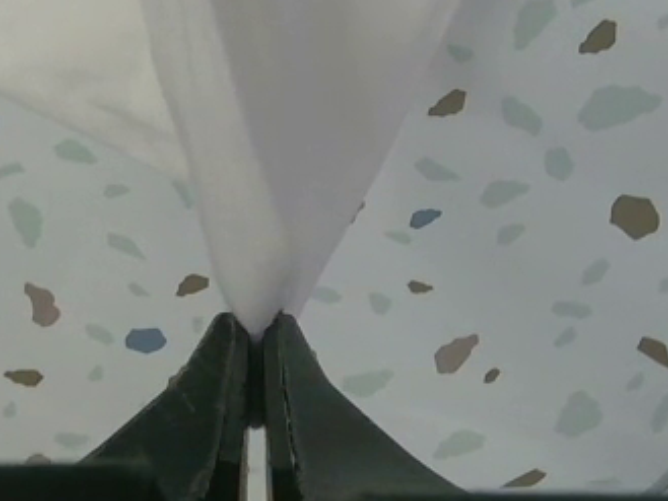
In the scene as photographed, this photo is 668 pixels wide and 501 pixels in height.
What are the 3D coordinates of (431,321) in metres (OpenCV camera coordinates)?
(0.035, 0.026, 0.300)

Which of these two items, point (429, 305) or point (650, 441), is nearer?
point (429, 305)

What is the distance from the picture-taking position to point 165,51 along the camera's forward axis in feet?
0.782

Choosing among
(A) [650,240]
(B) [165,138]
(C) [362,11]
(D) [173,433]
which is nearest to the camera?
(D) [173,433]

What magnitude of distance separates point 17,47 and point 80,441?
0.165 m

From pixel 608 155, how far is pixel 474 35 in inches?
2.43

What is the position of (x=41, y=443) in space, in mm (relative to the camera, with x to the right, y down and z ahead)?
(-122, 81, 326)

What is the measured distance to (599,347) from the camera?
12.09 inches

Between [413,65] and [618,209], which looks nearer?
[413,65]

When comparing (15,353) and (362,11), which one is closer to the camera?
(362,11)

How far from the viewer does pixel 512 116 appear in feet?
0.858

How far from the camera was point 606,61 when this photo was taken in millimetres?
254

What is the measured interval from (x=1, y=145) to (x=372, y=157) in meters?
0.125

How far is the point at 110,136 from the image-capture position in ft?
0.854

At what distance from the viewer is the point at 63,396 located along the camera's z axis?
0.313 m

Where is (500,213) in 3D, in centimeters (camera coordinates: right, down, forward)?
(5.6, -1.3, 27.9)

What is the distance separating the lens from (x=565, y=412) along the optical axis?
322mm

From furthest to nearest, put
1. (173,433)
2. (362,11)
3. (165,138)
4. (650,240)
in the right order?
(650,240), (165,138), (362,11), (173,433)

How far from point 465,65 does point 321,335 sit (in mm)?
112

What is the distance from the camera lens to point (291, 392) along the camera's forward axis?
0.104 m

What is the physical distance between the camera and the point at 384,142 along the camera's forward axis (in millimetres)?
263

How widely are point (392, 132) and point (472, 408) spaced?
0.121 m

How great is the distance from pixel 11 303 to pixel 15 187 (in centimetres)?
4.9
